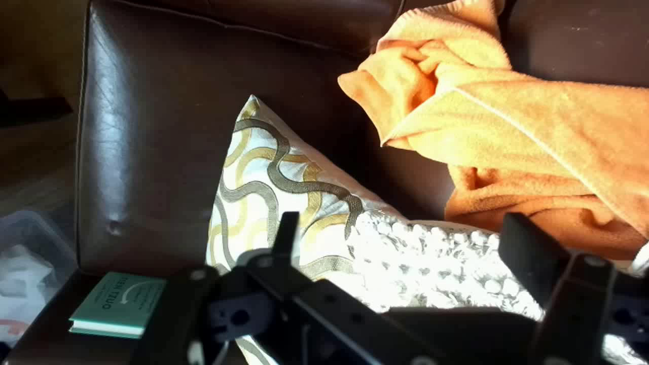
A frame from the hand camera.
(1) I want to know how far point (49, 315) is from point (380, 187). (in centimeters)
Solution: Just about 59.3 cm.
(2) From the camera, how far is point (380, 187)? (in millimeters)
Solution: Roughly 641 mm from the viewpoint.
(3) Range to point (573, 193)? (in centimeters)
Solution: Estimated at 39.2 cm.
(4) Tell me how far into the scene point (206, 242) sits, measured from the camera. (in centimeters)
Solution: Approximately 71.9 cm.
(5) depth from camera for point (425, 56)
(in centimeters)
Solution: Somewhere near 49.0 cm.
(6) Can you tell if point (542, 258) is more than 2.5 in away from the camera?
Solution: Yes
